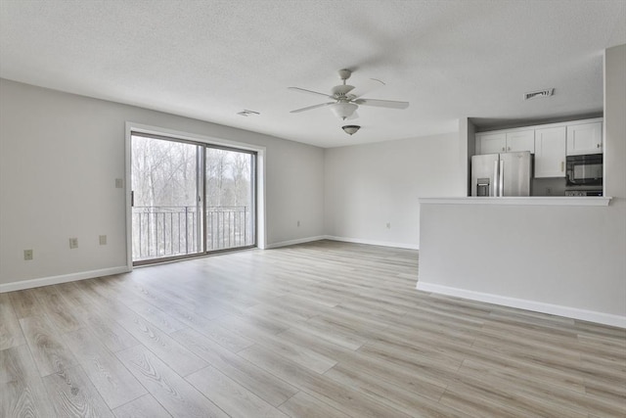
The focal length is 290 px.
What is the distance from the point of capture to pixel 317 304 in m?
2.94

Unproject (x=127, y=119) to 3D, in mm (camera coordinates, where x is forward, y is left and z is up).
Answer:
(4176, 2629, 1262)

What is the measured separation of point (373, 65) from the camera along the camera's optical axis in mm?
2885

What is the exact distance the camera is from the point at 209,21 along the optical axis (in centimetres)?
219

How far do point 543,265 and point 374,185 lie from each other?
4335 millimetres

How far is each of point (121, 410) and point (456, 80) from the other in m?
3.96

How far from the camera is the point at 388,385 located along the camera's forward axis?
1668 millimetres

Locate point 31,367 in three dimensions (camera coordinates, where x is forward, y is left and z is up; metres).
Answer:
(1.82, 1.74, -0.98)

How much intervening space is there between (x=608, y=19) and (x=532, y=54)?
0.56m

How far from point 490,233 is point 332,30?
8.09ft

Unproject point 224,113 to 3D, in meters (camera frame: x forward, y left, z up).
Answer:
(4.54, 1.36, 1.48)

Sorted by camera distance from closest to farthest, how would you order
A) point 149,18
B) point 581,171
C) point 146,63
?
point 149,18 < point 146,63 < point 581,171

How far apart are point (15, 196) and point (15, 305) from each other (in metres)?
1.28

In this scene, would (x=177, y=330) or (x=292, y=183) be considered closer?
(x=177, y=330)

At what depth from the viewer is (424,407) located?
149 cm

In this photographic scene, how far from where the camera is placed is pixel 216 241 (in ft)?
18.5

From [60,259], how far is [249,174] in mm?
3356

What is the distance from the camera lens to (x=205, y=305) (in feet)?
9.46

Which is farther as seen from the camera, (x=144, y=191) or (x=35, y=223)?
(x=144, y=191)

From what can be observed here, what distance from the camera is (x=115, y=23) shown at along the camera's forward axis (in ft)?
7.30

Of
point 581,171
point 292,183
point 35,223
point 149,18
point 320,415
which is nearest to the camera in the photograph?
point 320,415

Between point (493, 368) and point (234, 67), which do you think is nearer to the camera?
point (493, 368)

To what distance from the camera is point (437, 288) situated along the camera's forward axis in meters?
3.33
